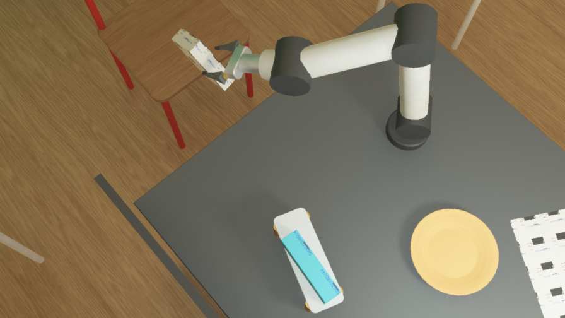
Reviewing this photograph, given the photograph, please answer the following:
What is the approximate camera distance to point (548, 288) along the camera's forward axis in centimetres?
150.1

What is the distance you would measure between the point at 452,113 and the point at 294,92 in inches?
22.95

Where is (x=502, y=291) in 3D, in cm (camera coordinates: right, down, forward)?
(55.9, 33.7, 149.8)

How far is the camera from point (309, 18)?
278.0 centimetres

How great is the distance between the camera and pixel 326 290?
140.3 centimetres

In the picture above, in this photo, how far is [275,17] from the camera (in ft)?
9.129

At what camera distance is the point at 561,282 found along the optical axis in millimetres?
1506

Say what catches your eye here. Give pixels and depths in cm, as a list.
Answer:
- box [310,267]: 142.4 cm
- plate [454,252]: 153.2 cm

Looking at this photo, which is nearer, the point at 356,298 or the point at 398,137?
the point at 356,298

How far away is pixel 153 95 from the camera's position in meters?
2.109

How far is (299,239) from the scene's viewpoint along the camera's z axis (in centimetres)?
144.9

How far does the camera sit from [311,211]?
157.7 centimetres

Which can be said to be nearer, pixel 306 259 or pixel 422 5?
pixel 422 5

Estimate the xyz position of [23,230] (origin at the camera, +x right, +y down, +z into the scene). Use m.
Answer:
(-1.053, 0.290, 2.396)

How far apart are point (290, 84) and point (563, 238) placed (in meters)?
0.849

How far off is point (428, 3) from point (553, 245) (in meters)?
1.595

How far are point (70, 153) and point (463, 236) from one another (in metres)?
1.704

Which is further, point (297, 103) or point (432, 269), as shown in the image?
point (297, 103)
